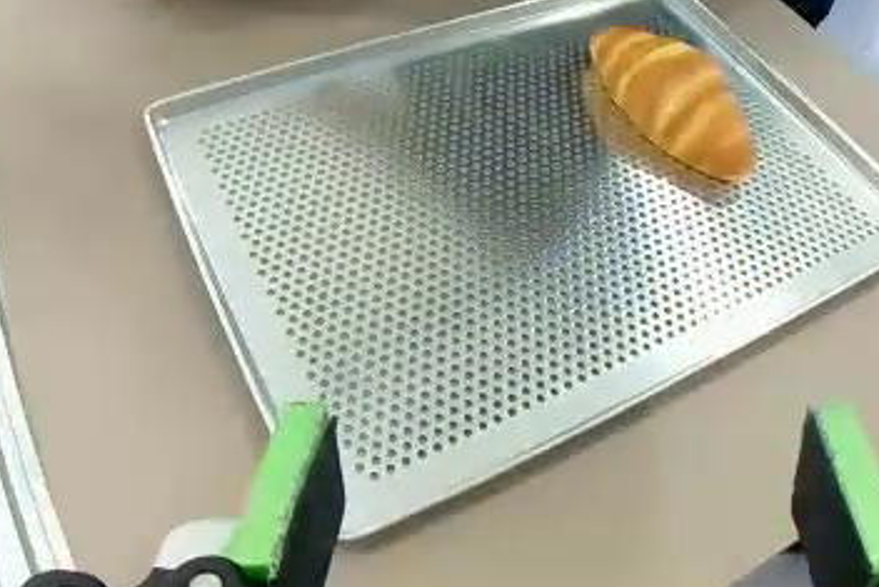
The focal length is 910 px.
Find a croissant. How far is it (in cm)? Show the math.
Pixel: (675, 96)
Edges: (642, 135), (714, 63)
Span in the image = sqrt((714 - 642)^2 + (135 - 63)^2) = 102 px
Actual span ≈ 6.5 cm
Distance from the camera = focal length * actual span / span in the image = 910 * 6.5 / 102 = 58.0 cm
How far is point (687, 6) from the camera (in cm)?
68.4
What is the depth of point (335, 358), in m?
0.436
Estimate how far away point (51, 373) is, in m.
0.400
